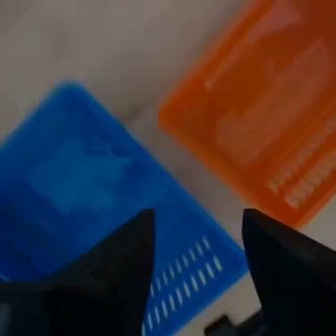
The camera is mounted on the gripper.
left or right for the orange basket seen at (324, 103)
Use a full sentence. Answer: Relative to the gripper, the orange basket seen at (324, 103) is on the right.
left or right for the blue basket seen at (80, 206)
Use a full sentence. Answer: Relative to the gripper, the blue basket seen at (80, 206) is on the left.
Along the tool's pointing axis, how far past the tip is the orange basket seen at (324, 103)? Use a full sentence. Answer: The fingertips would come level with the orange basket seen at (324, 103) after a forward move of 5.2 inches.
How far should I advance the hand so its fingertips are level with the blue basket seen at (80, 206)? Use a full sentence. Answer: In the pointing direction, the distance still to close between the jaws and the blue basket seen at (80, 206) is 4.2 inches.
